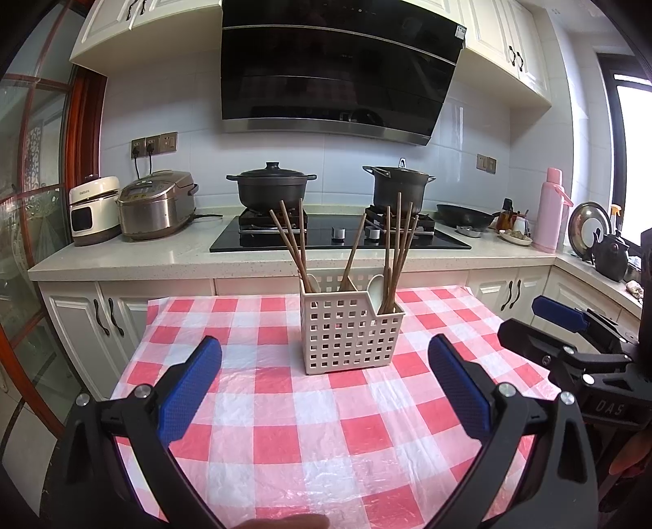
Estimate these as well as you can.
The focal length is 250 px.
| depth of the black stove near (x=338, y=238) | 69.0cm |
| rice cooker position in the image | (x=157, y=205) |
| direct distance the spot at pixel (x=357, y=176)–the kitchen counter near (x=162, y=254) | 88.6cm |
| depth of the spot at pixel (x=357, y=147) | 105.7cm |
